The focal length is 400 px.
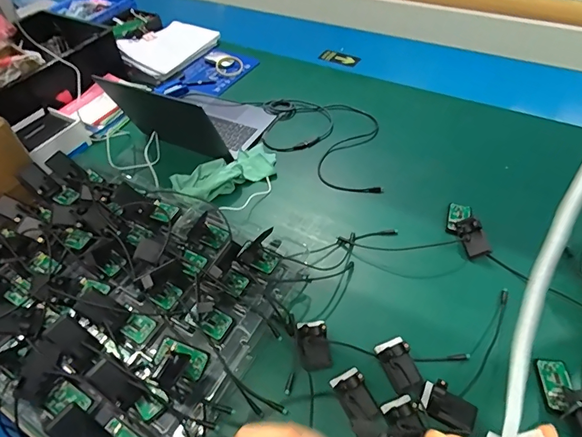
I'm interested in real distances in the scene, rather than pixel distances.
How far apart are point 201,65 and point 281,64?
11.00 inches

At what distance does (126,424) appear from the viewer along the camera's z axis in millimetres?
593

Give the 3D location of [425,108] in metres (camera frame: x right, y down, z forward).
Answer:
(0.371, -0.302, 1.105)

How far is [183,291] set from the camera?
70.5cm

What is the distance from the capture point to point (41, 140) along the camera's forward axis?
1044 mm

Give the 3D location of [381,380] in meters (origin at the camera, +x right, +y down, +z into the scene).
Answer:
(0.144, 0.256, 0.636)

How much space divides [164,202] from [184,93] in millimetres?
557

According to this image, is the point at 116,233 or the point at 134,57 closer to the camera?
the point at 116,233

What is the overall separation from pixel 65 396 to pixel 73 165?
1.772 feet

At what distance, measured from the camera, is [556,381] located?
0.622 m

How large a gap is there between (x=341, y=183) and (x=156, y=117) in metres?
0.486

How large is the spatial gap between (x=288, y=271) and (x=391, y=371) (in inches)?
9.37

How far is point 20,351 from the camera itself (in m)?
0.629

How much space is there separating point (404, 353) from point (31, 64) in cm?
120.8

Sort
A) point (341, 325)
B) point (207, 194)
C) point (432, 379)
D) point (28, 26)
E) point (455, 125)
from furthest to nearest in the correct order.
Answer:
point (28, 26) > point (455, 125) > point (207, 194) > point (341, 325) > point (432, 379)

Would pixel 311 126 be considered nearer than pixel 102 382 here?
No

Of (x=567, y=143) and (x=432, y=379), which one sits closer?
(x=432, y=379)

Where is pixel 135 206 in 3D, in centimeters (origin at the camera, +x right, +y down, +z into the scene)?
(-30.2, -2.3, 78.1)

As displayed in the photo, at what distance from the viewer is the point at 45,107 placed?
3.612 ft

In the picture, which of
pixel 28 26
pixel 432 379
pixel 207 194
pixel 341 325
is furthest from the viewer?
pixel 28 26

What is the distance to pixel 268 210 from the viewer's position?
0.904m

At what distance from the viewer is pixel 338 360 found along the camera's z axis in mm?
661

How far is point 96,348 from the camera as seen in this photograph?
2.080 feet
